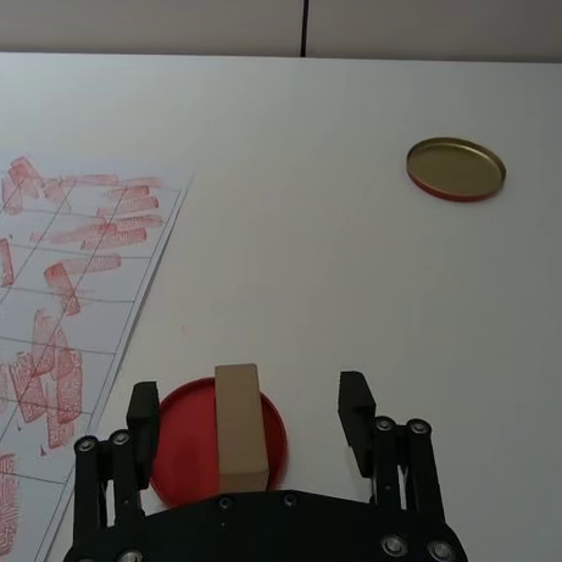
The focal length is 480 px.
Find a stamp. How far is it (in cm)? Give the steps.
Pixel: (238, 427)
Edge pixels: (217, 429), (264, 427)
Size in pixels = √((264 - 217)² + (429 - 427)²) = 47 px
True size ≈ 1.8 cm
Depth = focal length · true size / size in pixels = 480 · 1.8 / 47 = 18.4 cm
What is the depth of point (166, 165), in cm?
34.9
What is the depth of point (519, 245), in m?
0.292
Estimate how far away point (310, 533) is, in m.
0.106
